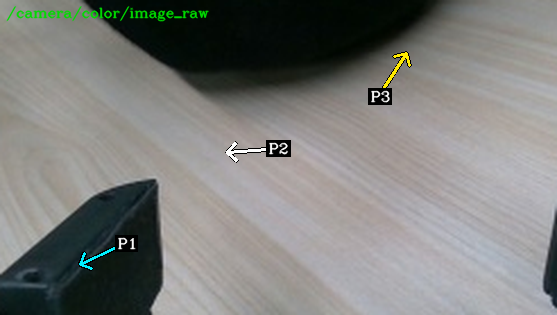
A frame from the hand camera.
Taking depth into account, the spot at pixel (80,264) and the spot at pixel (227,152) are 11.5 centimetres apart.
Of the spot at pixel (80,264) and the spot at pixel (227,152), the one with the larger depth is the spot at pixel (227,152).
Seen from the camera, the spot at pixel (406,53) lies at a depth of 18.8 centimetres.
